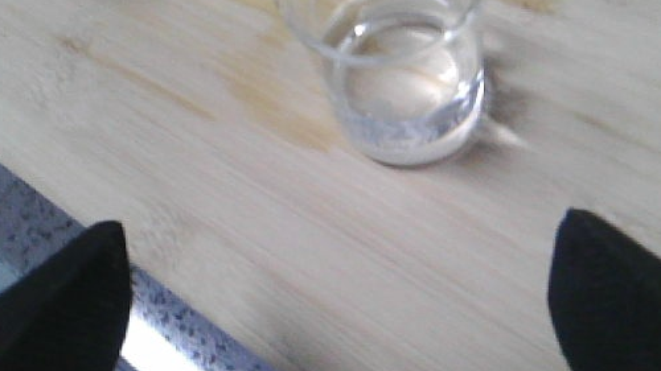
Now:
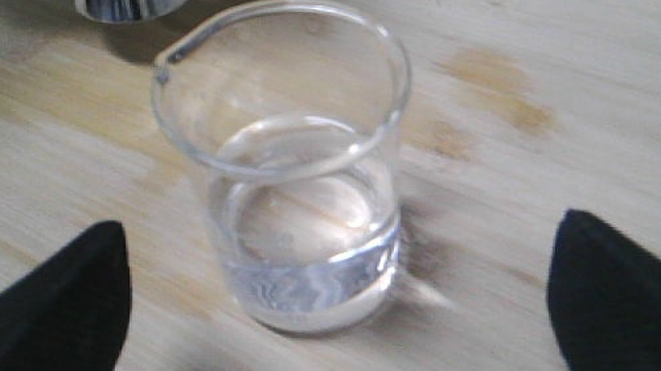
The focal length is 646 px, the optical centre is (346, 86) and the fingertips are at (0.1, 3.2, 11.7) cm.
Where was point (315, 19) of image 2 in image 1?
out of view
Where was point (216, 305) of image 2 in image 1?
[333, 142]
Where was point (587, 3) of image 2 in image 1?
out of view
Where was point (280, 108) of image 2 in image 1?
out of view
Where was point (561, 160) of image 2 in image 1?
[644, 13]
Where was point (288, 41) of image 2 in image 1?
out of view
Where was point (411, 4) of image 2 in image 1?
out of view
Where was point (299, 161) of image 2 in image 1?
[397, 25]
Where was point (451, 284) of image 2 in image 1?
[527, 127]
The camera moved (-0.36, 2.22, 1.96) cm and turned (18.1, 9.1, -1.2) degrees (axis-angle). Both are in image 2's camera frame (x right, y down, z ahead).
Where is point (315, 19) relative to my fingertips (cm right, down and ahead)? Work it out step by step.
Same point in image 1: out of view, so can't triangulate
Depth ≈ 14.3 cm
Right of the camera = (x − centre x) × depth ÷ focal length = (315 − 346) × 14.3 ÷ 646 = -0.7 cm
Down from the camera = (y − centre y) × depth ÷ focal length = (19 − 86) × 14.3 ÷ 646 = -1.5 cm
From the fingertips = (right, down, depth) − fingertips = (-0.7, -1.5, 14.3) − (0.1, 3.2, 11.7) = (-0.8, -4.7, 2.6) cm
If I closed now, would that point be between the fingertips? no
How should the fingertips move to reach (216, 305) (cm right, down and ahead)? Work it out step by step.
Same point in image 1: (333, 142)
Lens distortion: small
Corrected for the turn = (333, 142) rotated by (-18.1, -9.1, 1.2) degrees = (219, 363)
Parallax in y = 363 − 305 = 58 px
Pixels from centre = 363 − 86 = 277 px
Depth = (focal length × move down − pixels from centre × move ahead) ÷ parallax = (646 × 2.22 − 277 × 1.96) ÷ 58 = (1434.12 − 542.92) ÷ 58 = 891.2 ÷ 58 = 15.4 cm
Right of the camera = (x − centre x) × depth ÷ focal length = (216 − 346) × 15.4 ÷ 646 = -3.1 cm
Down from the camera = (y − centre y) × depth ÷ focal length = (305 − 86) × 15.4 ÷ 646 = 5.2 cm
From the fingertips = (right, down, depth) − fingertips = (-3.1, 5.2, 15.4) − (0.1, 3.2, 11.7) = (-3.2, 2.0, 3.7) cm
If I closed now, would that point be between the fingertips? no
